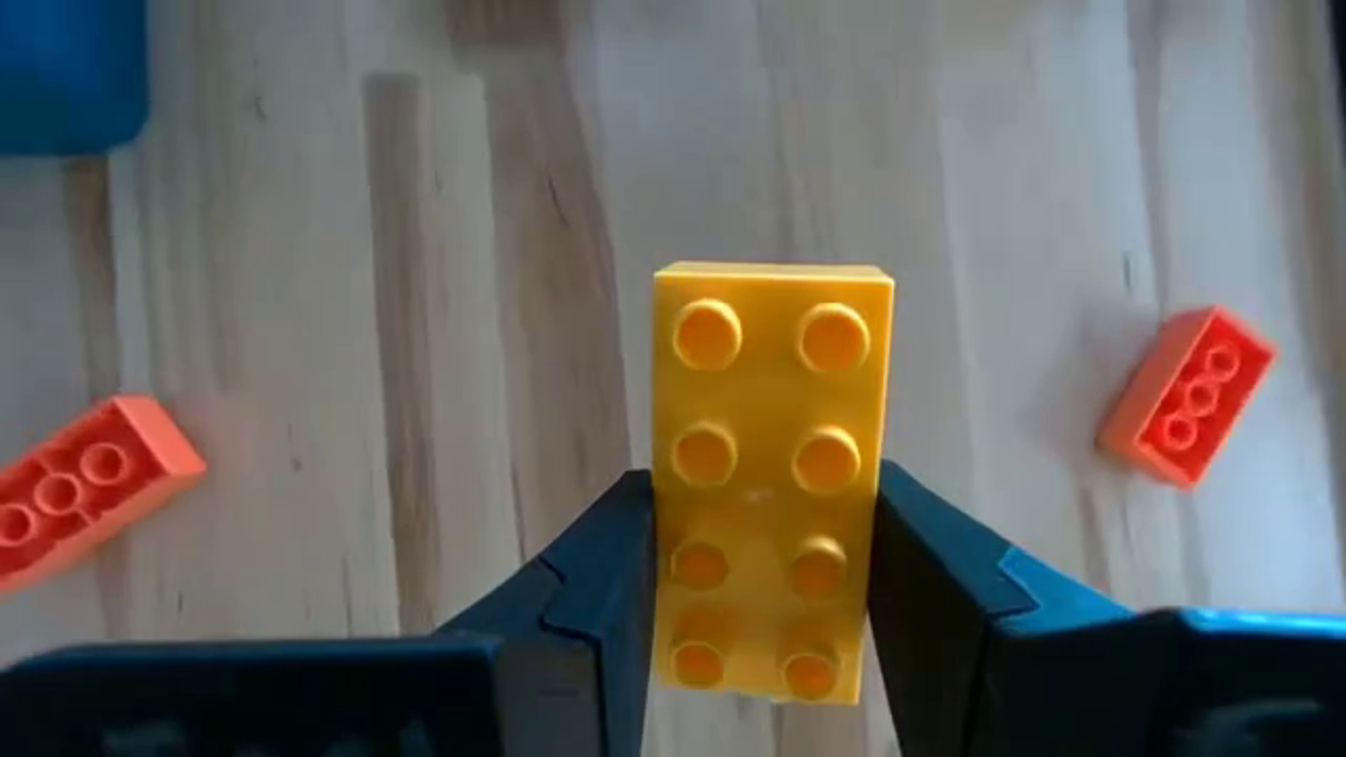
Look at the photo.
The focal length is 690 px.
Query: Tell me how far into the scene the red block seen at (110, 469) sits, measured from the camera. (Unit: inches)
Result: Roughly 8.6 inches.
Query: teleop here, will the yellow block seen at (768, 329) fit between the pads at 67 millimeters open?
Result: yes
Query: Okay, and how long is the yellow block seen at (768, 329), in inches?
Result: Looks like 2.4 inches.
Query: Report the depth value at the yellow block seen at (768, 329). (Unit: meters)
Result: Depth: 0.087 meters.
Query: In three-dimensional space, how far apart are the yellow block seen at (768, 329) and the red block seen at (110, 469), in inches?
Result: Straight line: 9.5 inches.
